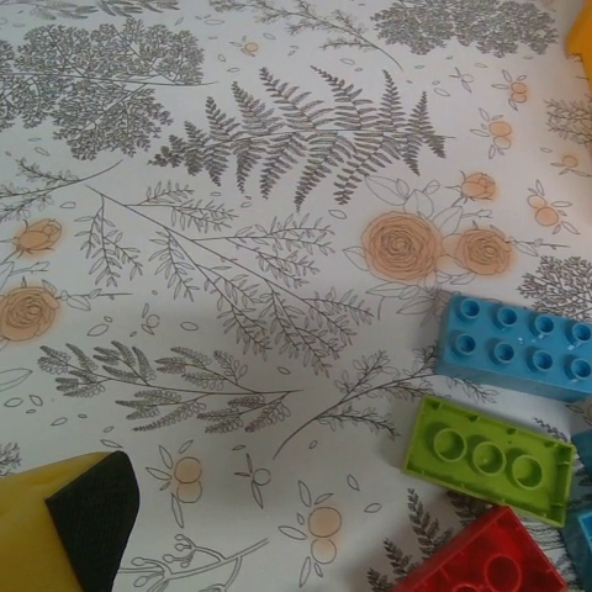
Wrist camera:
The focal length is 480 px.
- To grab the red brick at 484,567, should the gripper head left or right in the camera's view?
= right
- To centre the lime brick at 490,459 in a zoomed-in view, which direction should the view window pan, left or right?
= right
